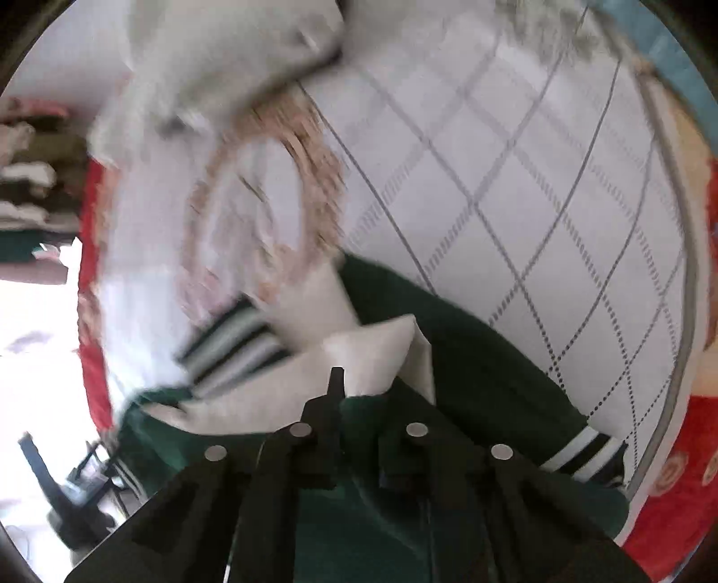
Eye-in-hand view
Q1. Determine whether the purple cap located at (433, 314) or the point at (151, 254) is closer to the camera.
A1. There isn't a purple cap in this view.

Q2. From this vantage point, how far off is the garment located at (471, 359)?
A2. 5.7 in

